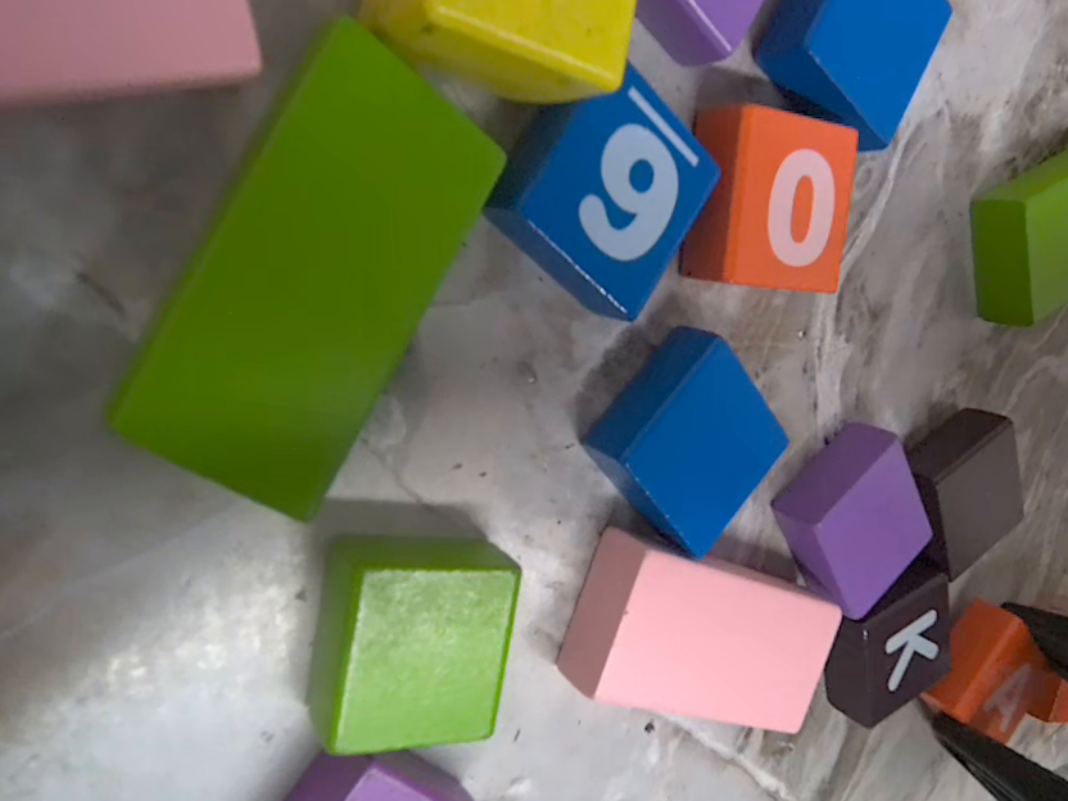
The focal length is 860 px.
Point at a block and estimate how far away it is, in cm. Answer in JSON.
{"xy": [281, 334], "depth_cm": 11.9}
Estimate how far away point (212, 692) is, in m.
0.14
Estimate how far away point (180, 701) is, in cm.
13.8
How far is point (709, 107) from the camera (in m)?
0.16
